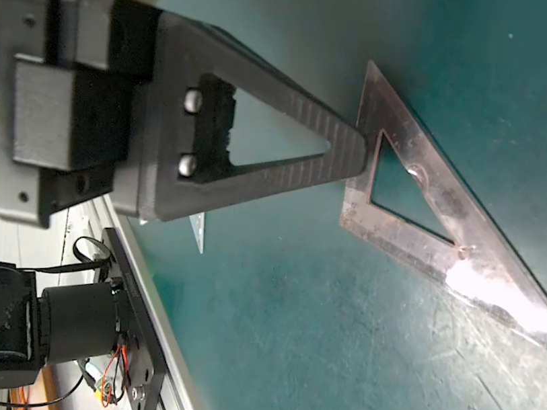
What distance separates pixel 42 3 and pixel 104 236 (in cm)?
39.5

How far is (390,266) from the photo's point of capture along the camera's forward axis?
183 mm

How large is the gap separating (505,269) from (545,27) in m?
0.075

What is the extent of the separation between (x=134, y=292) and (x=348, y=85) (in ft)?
1.006

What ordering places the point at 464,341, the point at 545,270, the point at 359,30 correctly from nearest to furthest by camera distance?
the point at 545,270
the point at 464,341
the point at 359,30

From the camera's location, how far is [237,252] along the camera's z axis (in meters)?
0.296

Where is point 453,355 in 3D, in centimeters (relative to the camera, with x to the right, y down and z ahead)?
(6.6, 5.1, 15.5)

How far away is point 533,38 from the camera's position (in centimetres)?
13.3

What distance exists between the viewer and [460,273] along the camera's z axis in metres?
0.154

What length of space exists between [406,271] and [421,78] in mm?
73

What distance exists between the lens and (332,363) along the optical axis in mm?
212

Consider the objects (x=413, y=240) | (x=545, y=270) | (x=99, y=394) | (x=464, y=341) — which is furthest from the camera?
(x=99, y=394)

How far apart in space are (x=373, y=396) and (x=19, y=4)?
0.175 meters

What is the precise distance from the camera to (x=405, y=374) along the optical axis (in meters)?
0.174

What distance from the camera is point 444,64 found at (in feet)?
0.535

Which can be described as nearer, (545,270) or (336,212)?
(545,270)

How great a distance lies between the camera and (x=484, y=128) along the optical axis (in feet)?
0.485

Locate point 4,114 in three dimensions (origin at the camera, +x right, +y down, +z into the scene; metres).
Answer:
(-0.072, -0.024, 0.145)

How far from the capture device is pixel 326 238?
0.220m

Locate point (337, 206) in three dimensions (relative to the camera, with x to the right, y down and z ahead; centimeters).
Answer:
(3.3, 0.0, 21.4)

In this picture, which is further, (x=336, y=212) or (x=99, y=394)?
(x=99, y=394)

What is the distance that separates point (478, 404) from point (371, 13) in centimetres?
15.7

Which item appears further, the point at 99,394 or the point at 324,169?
the point at 99,394
